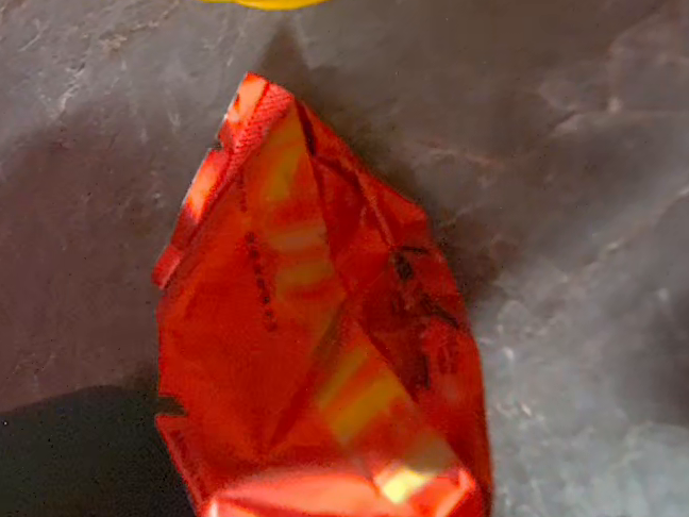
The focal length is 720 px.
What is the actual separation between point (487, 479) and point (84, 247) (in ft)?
0.44

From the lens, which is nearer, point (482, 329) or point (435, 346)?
point (435, 346)

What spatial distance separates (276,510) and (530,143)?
0.07 meters

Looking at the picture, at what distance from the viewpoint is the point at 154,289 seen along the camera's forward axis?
0.599ft

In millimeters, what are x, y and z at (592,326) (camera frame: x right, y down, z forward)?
(40, 9, 121)

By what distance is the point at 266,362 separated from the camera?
0.373 ft

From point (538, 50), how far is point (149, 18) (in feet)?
0.32

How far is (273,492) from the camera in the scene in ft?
0.34

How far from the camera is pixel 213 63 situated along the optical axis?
0.519ft

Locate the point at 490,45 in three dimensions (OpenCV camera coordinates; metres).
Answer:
(0.025, -0.035, 0.121)

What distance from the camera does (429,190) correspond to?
0.13 meters

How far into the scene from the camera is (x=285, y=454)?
0.340 ft

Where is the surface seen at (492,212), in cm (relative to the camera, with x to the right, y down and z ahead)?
(2.6, -0.8, 12.7)

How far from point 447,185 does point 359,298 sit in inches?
1.19

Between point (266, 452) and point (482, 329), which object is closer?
point (266, 452)

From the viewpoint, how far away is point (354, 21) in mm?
136

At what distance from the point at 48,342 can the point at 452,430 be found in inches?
6.10

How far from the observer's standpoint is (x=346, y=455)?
0.10 m

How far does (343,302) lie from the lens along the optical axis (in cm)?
11.3

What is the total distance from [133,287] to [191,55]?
60mm
